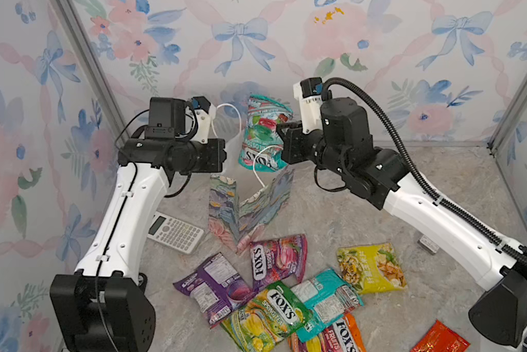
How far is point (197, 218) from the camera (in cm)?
105.4
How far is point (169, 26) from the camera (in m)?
0.97
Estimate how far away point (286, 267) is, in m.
0.91
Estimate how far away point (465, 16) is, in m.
0.95
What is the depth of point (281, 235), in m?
1.02
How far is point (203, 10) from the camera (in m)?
0.94
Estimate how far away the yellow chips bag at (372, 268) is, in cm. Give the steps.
Opposite edges: (342, 273), (402, 263)
True size ≈ 15.1 cm
Size in pixels = sqrt((402 - 342)^2 + (273 - 263)^2) = 61 px
Focal length ≈ 380 px
Distance = focal length * true size / size in pixels = 380 * 15.1 / 61 = 94.1 cm
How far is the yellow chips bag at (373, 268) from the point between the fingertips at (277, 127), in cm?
43.1
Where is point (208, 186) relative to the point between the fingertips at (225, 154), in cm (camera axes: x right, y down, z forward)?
-3.4, 6.9, -1.7
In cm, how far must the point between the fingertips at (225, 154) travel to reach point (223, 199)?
10.1
